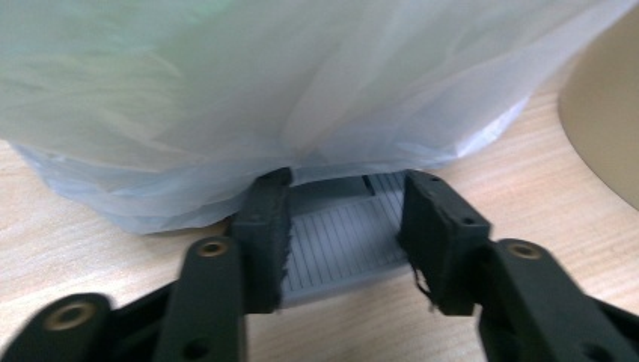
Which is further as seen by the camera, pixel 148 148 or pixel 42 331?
pixel 148 148

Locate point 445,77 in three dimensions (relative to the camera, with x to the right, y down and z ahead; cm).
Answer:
(3.2, -2.6, 8.2)

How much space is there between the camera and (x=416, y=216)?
9.3cm

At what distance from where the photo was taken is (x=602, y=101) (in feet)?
0.496

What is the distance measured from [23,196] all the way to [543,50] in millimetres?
197

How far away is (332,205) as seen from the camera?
0.412 ft

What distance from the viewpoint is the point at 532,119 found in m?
0.181

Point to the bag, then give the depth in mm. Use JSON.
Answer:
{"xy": [264, 91], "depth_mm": 73}

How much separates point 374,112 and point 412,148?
0.109 feet

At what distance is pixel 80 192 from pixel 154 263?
0.045 m

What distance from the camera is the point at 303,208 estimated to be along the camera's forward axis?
12.4 centimetres

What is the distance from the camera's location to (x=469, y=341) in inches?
4.40

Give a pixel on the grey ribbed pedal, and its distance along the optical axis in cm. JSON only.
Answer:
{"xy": [339, 242], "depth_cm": 11.3}

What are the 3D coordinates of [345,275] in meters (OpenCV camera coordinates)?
(0.008, 0.029, 0.102)

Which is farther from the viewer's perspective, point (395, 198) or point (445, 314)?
point (395, 198)

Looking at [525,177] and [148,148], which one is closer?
[148,148]

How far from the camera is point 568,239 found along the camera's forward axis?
0.138 metres

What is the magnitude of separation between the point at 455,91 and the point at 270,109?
0.165ft

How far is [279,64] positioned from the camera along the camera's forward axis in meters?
0.068
